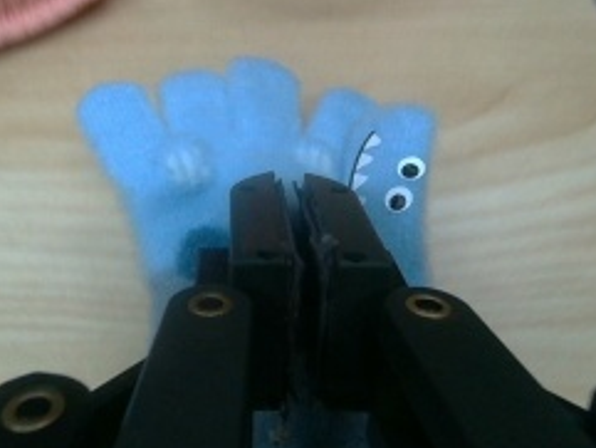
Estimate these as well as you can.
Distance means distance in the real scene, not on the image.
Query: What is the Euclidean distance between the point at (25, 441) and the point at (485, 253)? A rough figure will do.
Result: ~134 mm
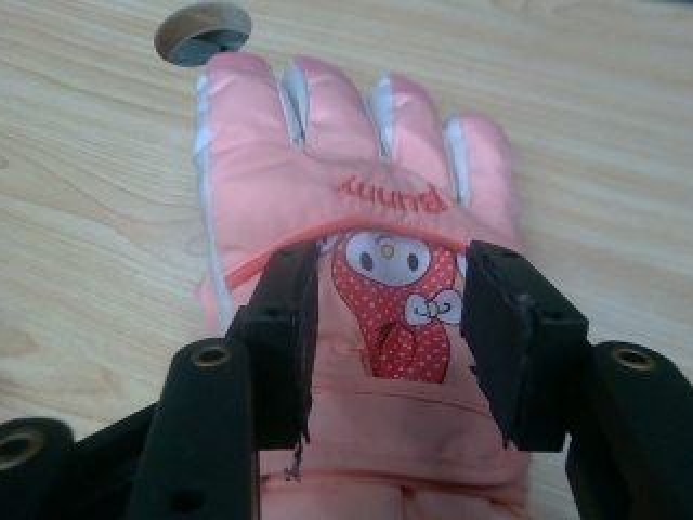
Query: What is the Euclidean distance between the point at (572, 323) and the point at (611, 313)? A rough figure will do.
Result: ~102 mm
